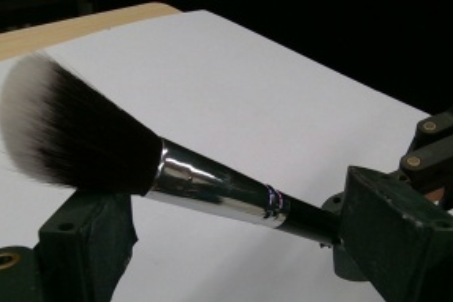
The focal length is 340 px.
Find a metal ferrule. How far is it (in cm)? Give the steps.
Pixel: (198, 185)
Endpoints: (213, 214), (228, 168)
Size in pixels = √((228 − 213)² + (214 − 168)²) = 48 px
Real size ≈ 1.4 cm
Distance = focal length × real size ÷ size in pixels = 340 × 1.4 ÷ 48 = 9.9 cm
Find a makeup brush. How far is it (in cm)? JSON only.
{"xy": [79, 146], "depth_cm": 9.2}
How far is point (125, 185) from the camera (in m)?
0.084
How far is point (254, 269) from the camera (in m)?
0.233
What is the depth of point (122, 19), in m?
0.510
